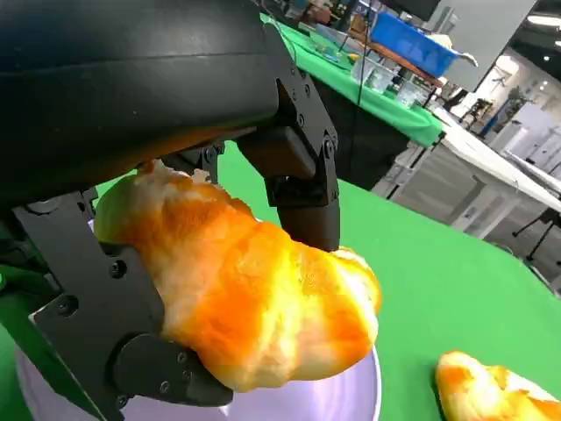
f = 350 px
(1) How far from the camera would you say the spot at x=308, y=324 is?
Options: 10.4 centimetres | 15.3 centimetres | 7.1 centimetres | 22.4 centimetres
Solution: 10.4 centimetres
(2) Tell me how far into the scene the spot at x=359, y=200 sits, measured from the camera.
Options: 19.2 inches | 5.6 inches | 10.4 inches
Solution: 19.2 inches
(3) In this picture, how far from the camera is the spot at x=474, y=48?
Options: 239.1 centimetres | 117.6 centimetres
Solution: 117.6 centimetres
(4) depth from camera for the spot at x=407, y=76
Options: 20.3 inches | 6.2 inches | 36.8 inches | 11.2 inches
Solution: 36.8 inches
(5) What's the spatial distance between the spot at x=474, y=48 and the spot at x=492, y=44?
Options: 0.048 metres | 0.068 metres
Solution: 0.068 metres
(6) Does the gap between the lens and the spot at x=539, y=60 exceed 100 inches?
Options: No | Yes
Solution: Yes
